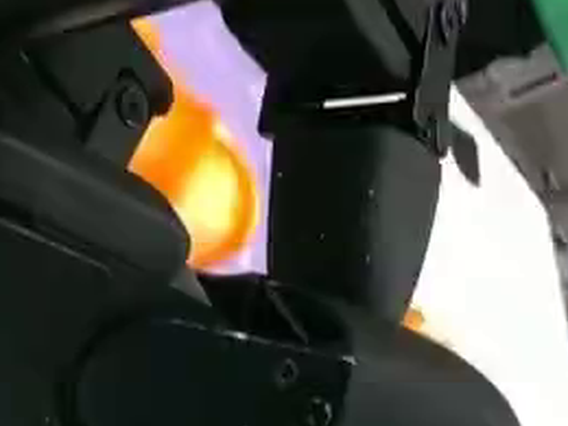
In this photo, of the plate at column 206, row 38 and the spot at column 525, row 101, the one closer to the camera is the plate at column 206, row 38.
Looking through the camera, the spot at column 239, row 99 is about 16 inches away.
Measured from the camera, the spot at column 446, row 239 is 23 inches away.
From the viewpoint of this photo, the spot at column 191, row 33 is 15 inches away.
As far as I can tell, the spot at column 488, row 333 is 23 inches from the camera.
In this image, the depth of the spot at column 180, row 29 is roughly 15 inches.
The camera's distance to the spot at column 479, row 252 comes out to 25 inches.
